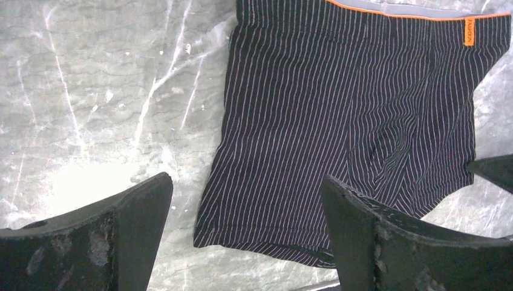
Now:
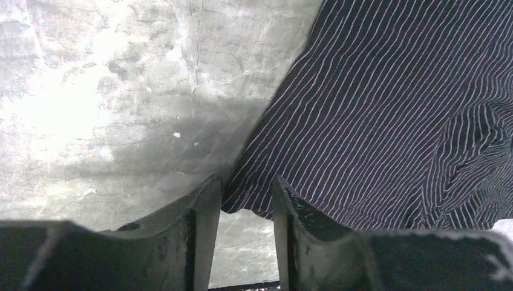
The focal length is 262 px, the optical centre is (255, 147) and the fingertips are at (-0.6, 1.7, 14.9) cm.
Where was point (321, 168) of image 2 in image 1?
[261, 206]
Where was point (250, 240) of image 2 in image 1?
[237, 267]
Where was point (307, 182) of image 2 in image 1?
[254, 217]
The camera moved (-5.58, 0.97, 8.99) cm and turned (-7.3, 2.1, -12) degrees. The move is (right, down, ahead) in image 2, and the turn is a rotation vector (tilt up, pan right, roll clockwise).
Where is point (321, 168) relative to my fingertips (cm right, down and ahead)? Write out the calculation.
In image 1: (261, 206)
Lens distortion: small
With the camera's turn undone = (261, 206) rotated by (7.3, -2.1, 12) degrees = (243, 171)
Shift in x = 243 - 321 = -78 px
Pixels from centre = 243 - 255 = -12 px
Depth = (focal length * move right - pixels from centre * move ahead) / shift = (262 * (-5.58) - (-12) * 8.99) / (-78) = (-1461.96 - (-107.88)) / (-78) = -1354.08 / (-78) = 17.4 cm
Right of the camera = (x - centre x) * depth / focal length = (321 - 255) * 17.4 / 262 = 4.4 cm
Down from the camera = (y - centre y) * depth / focal length = (168 - 147) * 17.4 / 262 = 1.4 cm
From the fingertips = (right, down, depth) - fingertips = (4.4, 1.4, 17.4) - (-0.6, 1.7, 14.9) = (5.0, -0.3, 2.5) cm
Would the fingertips close on that exact spot? no
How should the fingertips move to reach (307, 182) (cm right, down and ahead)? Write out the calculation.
In image 1: (254, 217)
Lens distortion: small
With the camera's turn undone = (254, 217) rotated by (7.3, -2.1, 12) degrees = (234, 180)
Shift in x = 234 - 307 = -73 px
Pixels from centre = 234 - 255 = -21 px
Depth = (focal length * move right - pixels from centre * move ahead) / shift = (262 * (-5.58) - (-21) * 8.99) / (-73) = (-1461.96 - (-188.79)) / (-73) = -1273.17 / (-73) = 17.4 cm
Right of the camera = (x - centre x) * depth / focal length = (307 - 255) * 17.4 / 262 = 3.5 cm
Down from the camera = (y - centre y) * depth / focal length = (182 - 147) * 17.4 / 262 = 2.3 cm
From the fingertips = (right, down, depth) - fingertips = (3.5, 2.3, 17.4) - (-0.6, 1.7, 14.9) = (4.1, 0.6, 2.5) cm
Would the fingertips close on that exact spot? no
